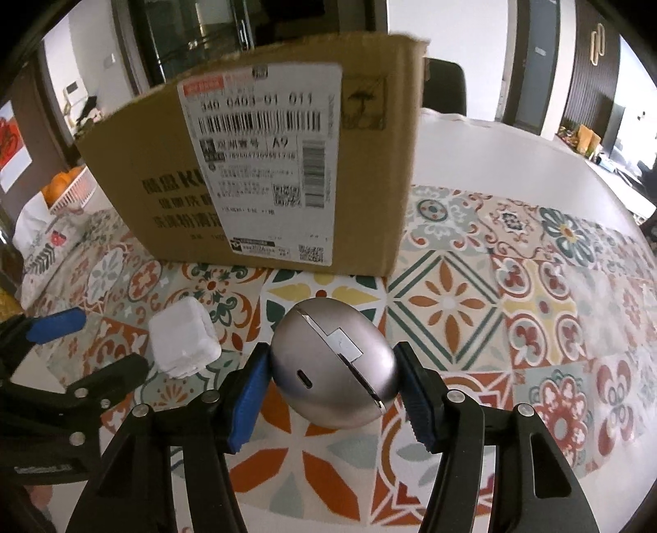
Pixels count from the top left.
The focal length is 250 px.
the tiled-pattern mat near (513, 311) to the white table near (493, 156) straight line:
26.9 centimeters.
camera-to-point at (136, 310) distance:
18.4 centimeters.
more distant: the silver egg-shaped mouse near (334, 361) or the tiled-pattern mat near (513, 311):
The tiled-pattern mat.
